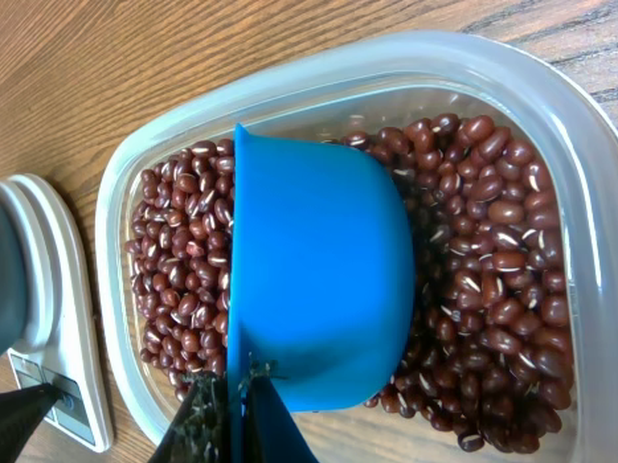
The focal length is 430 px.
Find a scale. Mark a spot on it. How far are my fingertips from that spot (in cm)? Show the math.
Where the fingertips would meet: at (244, 393), depth ~ 9.5 cm
Scale: at (53, 356), depth ~ 34.1 cm
Ahead = object depth - fingertip depth = 34.1 - 9.5 = 24.6 cm
Right of the fingertips ~ -15.3 cm
Down from the fingertips ~ 6.1 cm
Straight-line distance = sqrt(ahead**2 + right**2 + down**2) = sqrt(24.6**2 + (-15.3)**2 + 6.1**2) = 29.6 cm
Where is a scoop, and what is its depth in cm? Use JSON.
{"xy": [323, 277], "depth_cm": 9.1}
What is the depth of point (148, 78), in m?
0.25
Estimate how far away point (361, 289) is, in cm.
9.2
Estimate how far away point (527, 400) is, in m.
0.10
